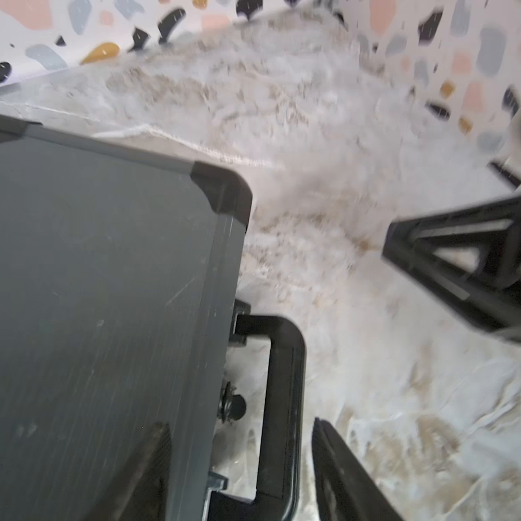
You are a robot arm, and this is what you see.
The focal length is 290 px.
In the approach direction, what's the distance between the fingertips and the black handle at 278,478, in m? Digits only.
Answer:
0.025
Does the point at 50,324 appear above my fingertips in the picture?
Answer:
yes
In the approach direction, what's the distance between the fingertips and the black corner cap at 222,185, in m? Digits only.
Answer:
0.160
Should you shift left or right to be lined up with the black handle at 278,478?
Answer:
right
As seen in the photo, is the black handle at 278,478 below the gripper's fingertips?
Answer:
yes
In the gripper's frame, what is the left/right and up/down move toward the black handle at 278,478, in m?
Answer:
right by 0.018, down by 0.066
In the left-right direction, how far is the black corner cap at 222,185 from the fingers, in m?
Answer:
left by 0.015
